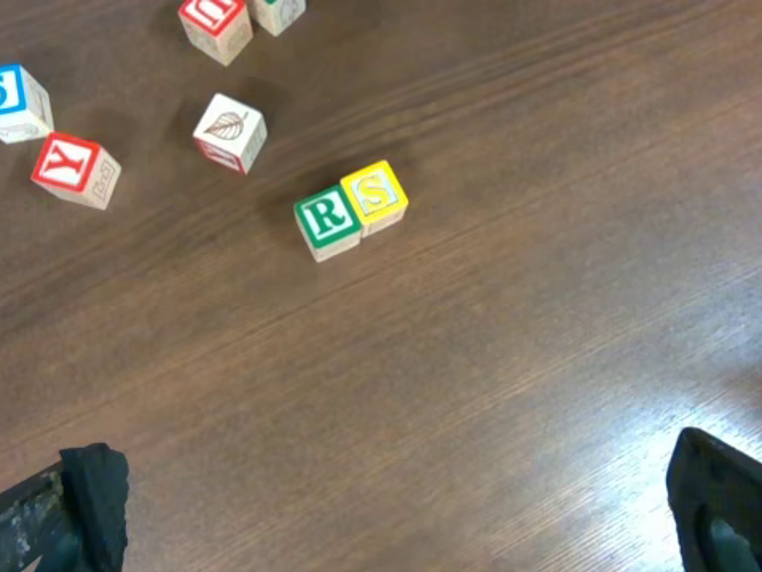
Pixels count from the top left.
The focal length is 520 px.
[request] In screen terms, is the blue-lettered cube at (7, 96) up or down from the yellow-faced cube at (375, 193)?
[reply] Up
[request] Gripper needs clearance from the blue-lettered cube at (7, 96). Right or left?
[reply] Right
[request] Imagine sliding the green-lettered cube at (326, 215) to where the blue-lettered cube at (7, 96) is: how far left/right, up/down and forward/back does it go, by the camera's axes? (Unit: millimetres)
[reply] Left 181 millimeters, up 68 millimeters and back 4 millimeters
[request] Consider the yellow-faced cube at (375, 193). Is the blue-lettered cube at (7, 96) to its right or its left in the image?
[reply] Left
